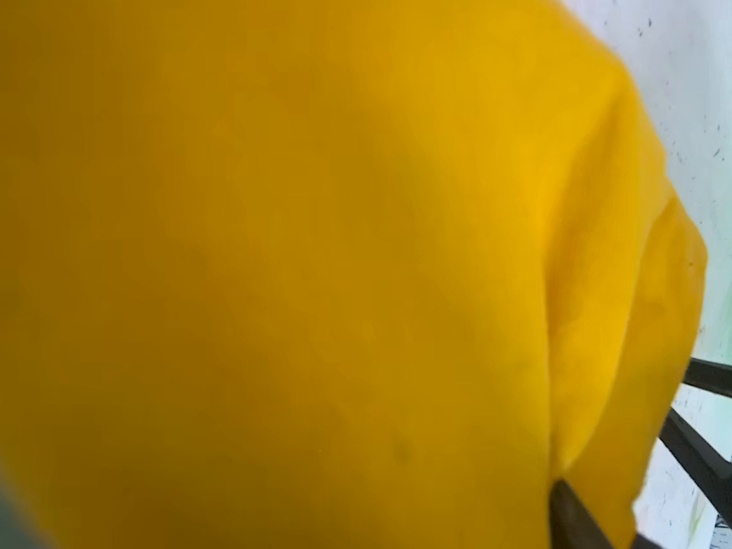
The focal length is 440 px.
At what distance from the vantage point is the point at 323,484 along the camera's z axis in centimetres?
7.3

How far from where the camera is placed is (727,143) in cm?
24.4

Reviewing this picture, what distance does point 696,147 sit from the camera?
0.210m

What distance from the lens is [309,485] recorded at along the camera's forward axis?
7.3cm
